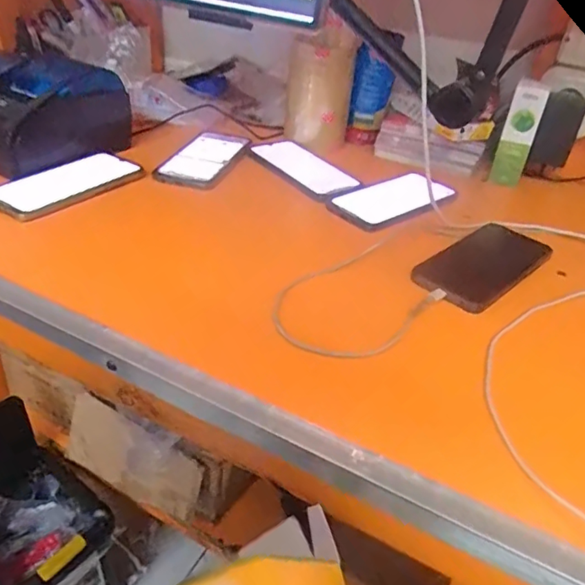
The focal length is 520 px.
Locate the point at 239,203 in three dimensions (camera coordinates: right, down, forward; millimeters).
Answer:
(-72, -122, 711)

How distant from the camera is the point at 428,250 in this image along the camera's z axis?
55.2 centimetres

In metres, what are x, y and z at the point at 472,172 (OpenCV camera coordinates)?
(0.265, -0.177, 0.764)

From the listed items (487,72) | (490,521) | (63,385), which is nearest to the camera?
(490,521)

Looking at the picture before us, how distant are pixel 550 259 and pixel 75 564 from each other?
0.80m

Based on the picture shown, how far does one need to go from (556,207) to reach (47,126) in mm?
683

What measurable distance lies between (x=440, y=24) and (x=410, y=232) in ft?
1.11

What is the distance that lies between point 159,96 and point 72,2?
10.47 inches

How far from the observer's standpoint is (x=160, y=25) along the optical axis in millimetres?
1089

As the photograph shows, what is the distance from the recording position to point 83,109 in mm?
665

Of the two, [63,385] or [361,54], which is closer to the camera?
[361,54]

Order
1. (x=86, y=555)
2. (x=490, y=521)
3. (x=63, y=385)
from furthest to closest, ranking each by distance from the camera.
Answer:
1. (x=63, y=385)
2. (x=86, y=555)
3. (x=490, y=521)

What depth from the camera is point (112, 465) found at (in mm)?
835

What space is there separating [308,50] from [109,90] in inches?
10.80

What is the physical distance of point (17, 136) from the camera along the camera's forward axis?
0.62 metres

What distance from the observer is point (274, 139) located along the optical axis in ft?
2.60

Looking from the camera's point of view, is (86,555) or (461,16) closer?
(461,16)

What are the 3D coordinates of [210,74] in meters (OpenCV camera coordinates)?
(-0.154, -0.407, 0.974)

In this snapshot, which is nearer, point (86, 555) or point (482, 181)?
point (482, 181)

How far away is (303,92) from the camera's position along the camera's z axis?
76.3 cm

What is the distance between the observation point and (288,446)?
342 millimetres

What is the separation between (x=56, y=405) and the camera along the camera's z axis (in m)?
0.96
